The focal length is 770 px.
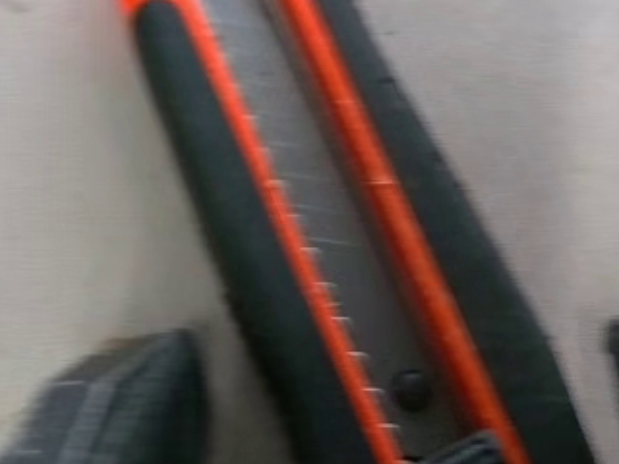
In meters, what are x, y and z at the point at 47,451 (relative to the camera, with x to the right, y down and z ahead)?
(-0.023, 0.020, 0.067)

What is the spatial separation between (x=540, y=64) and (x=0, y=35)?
3.06 inches

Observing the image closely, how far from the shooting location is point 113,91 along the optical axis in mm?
110

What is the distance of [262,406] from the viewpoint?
96 millimetres

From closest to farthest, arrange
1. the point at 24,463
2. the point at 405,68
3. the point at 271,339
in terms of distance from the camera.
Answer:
the point at 24,463 → the point at 271,339 → the point at 405,68

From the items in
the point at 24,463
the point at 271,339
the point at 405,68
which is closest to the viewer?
the point at 24,463

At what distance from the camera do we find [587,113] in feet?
0.38

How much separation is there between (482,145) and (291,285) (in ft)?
0.12

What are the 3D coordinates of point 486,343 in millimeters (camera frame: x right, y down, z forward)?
(21, 13, 88)

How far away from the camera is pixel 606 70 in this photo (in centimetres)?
11.7

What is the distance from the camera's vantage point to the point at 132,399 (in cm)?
7.7

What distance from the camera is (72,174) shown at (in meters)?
0.10

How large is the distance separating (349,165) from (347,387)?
0.03 meters

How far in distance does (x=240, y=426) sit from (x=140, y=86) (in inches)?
1.95

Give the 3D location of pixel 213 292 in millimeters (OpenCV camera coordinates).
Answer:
(-12, 8, 101)

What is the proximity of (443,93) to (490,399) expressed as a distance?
47 millimetres

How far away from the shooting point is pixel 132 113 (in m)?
0.11

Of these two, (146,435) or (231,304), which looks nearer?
(146,435)

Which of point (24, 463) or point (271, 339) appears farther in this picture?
point (271, 339)

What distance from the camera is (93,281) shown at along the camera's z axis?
0.329ft

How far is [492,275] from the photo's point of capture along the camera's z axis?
92mm
